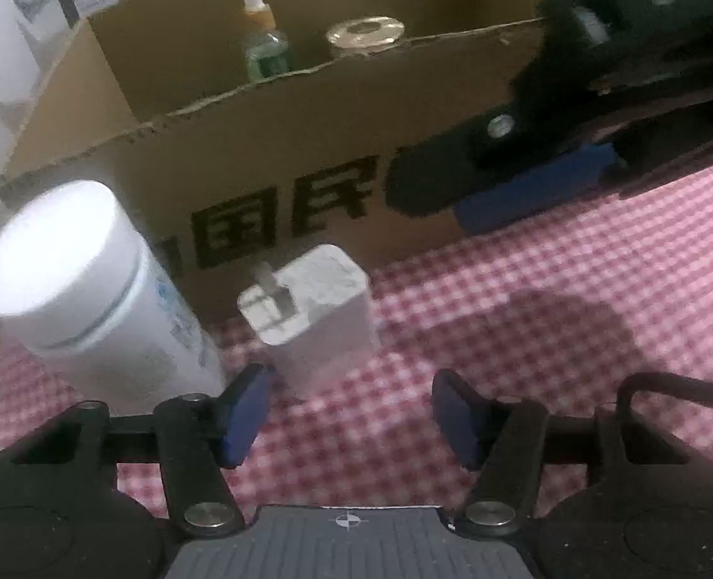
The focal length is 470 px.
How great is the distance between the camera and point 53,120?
0.557 ft

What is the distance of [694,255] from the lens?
0.711ft

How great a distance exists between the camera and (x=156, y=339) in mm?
142

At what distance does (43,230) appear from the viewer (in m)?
0.114

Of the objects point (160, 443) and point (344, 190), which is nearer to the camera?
point (160, 443)

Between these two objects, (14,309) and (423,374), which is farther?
(423,374)

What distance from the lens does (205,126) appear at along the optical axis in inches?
5.23

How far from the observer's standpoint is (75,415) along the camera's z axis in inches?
3.28

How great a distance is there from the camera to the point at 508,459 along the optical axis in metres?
0.076

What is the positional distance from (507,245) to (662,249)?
0.095 metres

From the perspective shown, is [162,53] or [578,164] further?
[162,53]

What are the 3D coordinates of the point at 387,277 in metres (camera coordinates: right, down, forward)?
(0.015, -0.006, 0.223)

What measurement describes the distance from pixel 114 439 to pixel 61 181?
91 millimetres

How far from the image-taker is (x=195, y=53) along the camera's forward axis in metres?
0.281

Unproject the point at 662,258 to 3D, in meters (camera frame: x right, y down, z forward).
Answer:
(0.167, -0.015, 0.218)

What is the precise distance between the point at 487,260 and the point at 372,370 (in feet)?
0.260

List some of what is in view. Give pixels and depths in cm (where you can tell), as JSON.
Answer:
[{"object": "white plug adapter", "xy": [314, 308]}, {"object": "red-and-white checked cloth", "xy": [571, 305], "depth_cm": 20.5}, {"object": "cardboard box", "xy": [286, 146], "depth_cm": 14.9}, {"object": "white bottle", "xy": [89, 286], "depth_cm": 10.9}]

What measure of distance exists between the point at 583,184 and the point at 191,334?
0.445 ft
